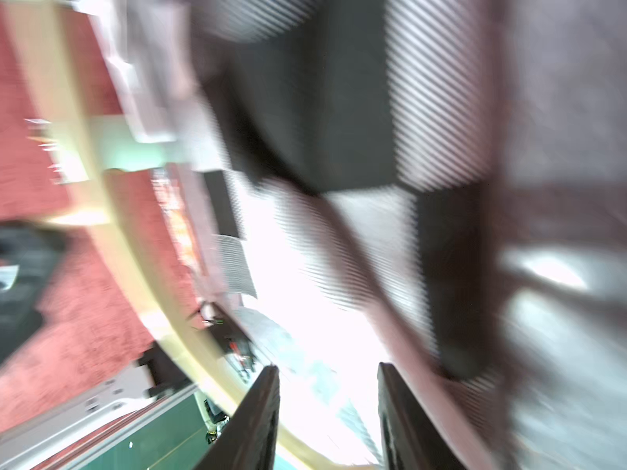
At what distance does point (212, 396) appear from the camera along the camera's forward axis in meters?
0.172

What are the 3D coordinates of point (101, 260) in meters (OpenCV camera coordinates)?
(-0.505, 0.056, 0.658)

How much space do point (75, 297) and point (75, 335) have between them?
0.084m

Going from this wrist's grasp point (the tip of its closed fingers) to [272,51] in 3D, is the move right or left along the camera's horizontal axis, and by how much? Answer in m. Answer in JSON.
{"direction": "left", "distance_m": 0.020}

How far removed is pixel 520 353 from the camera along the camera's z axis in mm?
101

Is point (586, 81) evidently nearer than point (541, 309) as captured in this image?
Yes

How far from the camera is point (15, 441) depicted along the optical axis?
1.112ft

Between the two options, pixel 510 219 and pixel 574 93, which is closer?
pixel 574 93

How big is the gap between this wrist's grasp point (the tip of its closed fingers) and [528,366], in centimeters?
7.9

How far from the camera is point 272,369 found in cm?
9.1

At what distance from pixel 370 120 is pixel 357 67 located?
0.050 feet

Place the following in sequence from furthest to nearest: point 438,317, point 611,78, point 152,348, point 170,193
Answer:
1. point 170,193
2. point 152,348
3. point 438,317
4. point 611,78

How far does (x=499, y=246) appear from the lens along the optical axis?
95mm

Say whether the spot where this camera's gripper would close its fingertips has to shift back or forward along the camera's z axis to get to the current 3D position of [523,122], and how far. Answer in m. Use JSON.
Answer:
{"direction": "back", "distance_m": 0.019}

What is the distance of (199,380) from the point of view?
15.6 cm

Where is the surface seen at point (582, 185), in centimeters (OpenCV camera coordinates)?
(7.8, -1.3, 7.2)

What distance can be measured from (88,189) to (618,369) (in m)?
0.192

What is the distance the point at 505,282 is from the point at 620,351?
0.110ft

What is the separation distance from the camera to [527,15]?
6.8cm

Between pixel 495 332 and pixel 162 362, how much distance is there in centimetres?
47.9

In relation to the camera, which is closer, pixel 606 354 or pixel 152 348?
pixel 606 354

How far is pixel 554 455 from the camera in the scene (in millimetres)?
103

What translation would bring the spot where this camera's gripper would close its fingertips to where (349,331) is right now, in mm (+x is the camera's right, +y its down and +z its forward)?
(13, -5, 34)

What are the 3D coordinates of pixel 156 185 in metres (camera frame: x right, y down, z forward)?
(-0.380, -0.113, 0.662)

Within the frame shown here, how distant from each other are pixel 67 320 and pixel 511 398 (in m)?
0.842

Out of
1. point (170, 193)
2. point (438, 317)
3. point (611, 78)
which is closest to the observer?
point (611, 78)

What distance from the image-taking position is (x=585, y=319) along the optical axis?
0.082 metres
